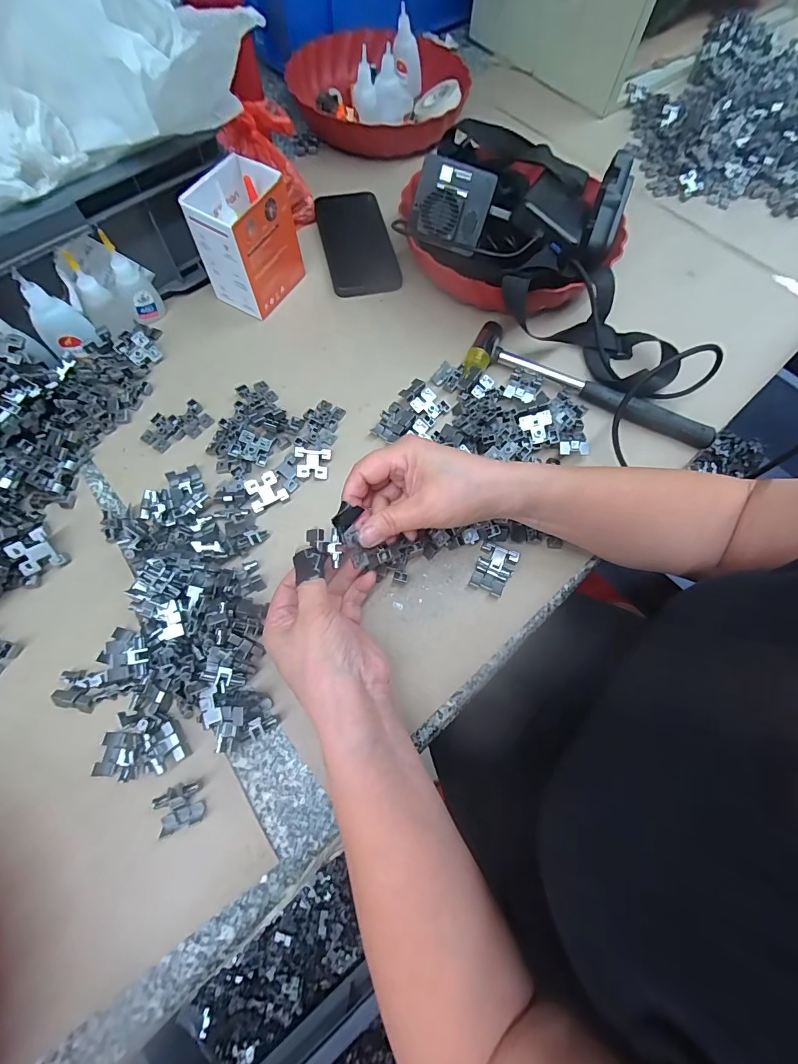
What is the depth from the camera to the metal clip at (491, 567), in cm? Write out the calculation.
Edges: (504, 546), (486, 593)
Real span across the line of sight ≈ 4.3 cm
Span in pixels = sqrt((504 - 486)^2 + (593 - 546)^2) = 50 px
Focal length ≈ 410 px
Distance = focal length * real span / span in pixels = 410 * 4.3 / 50 = 35.3 cm
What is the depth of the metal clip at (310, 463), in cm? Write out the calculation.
Edges: (294, 455), (331, 455)
Real span across the line of sight ≈ 3.5 cm
Span in pixels = 331 - 294 = 37 px
Distance = focal length * real span / span in pixels = 410 * 3.5 / 37 = 38.8 cm
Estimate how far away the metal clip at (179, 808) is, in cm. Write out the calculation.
Edges: (153, 810), (205, 799)
Real span across the line of sight ≈ 3.6 cm
Span in pixels = sqrt((205 - 153)^2 + (810 - 799)^2) = 53 px
Distance = focal length * real span / span in pixels = 410 * 3.6 / 53 = 27.8 cm
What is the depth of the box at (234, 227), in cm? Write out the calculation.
Edges: (219, 163), (275, 308)
Real span across the line of sight ≈ 16.3 cm
Span in pixels = sqrt((275 - 219)^2 + (308 - 163)^2) = 155 px
Distance = focal length * real span / span in pixels = 410 * 16.3 / 155 = 43.1 cm
